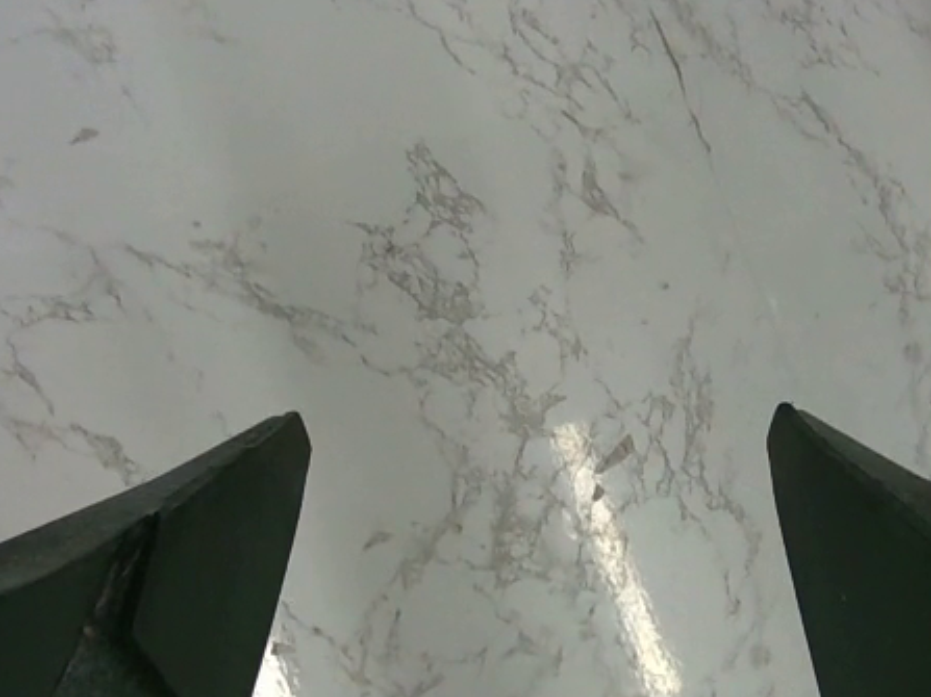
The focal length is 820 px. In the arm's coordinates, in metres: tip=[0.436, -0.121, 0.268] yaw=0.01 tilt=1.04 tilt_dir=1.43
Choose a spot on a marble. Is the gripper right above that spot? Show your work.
Marble: at (521, 152)
Going straight down, the gripper lands at: (408, 434)
Gap right in the picture ≈ 0.055 m
Gap up in the picture ≈ 0.143 m
Picture right, in the arm's axes = (cos(yaw), sin(yaw)) = (cos(0.01), sin(0.01)) = (1.000, 0.010)
Picture up, in the arm's axes = (-sin(yaw), cos(yaw)) = (-0.010, 1.000)
Move = gap right × picture right + gap up × picture up = 0.055 × (1.000, 0.010) + 0.143 × (-0.010, 1.000) = (0.054, 0.144) m
Target = tip + move = (0.436, -0.121) + (0.054, 0.144) = (0.490, 0.023) m
Distance to move = √(0.054² + 0.144²) = 0.154 m
Lined up (within 0.02 m)? 0.154 ≥ 0.02, so no
